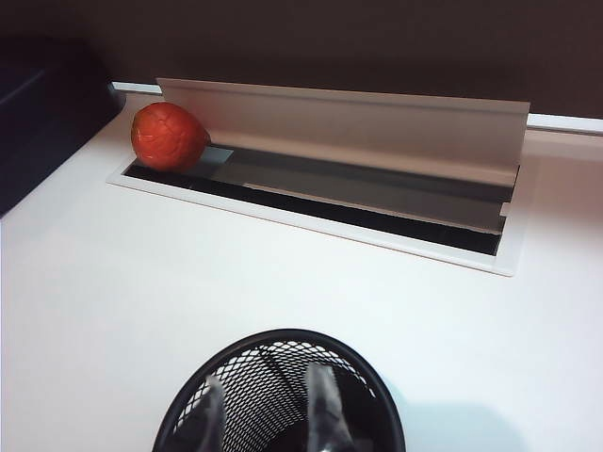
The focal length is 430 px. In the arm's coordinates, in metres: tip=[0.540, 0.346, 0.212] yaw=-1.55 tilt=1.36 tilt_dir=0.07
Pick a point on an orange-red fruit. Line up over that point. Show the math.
Orange-red fruit: at (168, 136)
Where the gripper would land: below the image
Gap right in the image: about -0.164 m
Gap up in the image: about 0.325 m
Image right, in the arm's axes = (cos(yaw), sin(yaw)) = (cos(-1.55), sin(-1.55)) = (0.021, -1.000)
Image up, in the arm's axes = (-sin(yaw), cos(yaw)) = (1.000, 0.021)
Move = gap right * image right + gap up * image up = -0.164 * (0.021, -1.000) + 0.325 * (1.000, 0.021) = (0.322, 0.171) m
Goal = tip + move = (0.540, 0.346) + (0.322, 0.171) = (0.862, 0.517) m
Distance to move = sqrt(0.322^2 + 0.171^2) = 0.365 m
Lined up already (within 0.02 m)? 0.365 >= 0.02, so no
